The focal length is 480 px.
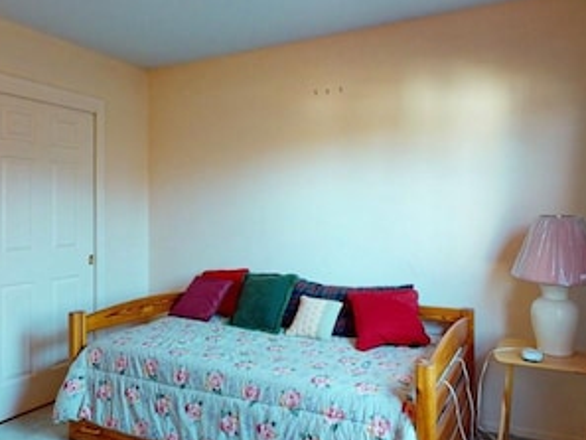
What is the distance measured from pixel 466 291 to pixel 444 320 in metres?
0.22

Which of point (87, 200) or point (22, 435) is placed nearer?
point (22, 435)

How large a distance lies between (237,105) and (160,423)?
220 cm

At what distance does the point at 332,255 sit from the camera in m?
3.24

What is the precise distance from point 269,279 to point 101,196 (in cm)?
148

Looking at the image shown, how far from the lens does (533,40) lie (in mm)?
2619

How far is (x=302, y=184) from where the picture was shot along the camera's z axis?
3.34 meters

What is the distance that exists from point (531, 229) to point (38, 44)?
127 inches

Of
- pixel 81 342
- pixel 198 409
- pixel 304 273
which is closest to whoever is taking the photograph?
pixel 198 409

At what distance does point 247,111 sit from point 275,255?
3.52ft

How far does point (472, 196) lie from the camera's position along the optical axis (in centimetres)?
278

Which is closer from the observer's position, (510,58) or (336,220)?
(510,58)

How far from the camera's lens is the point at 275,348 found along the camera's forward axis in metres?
2.60

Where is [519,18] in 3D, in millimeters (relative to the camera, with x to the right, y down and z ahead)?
(1295, -1141, 2653)

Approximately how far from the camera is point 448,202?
9.35ft

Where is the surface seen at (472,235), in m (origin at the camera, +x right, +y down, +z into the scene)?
(1.07, 0.09, 2.78)

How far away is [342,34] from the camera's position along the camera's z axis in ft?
10.4

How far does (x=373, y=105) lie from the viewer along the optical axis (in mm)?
3083

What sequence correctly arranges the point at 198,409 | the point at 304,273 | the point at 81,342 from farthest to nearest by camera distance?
the point at 304,273 > the point at 81,342 > the point at 198,409

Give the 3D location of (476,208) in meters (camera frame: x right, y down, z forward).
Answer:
(1.08, -0.07, 2.77)

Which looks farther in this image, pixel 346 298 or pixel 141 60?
pixel 141 60

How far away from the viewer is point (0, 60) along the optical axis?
304 centimetres

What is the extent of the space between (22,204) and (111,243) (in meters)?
0.72
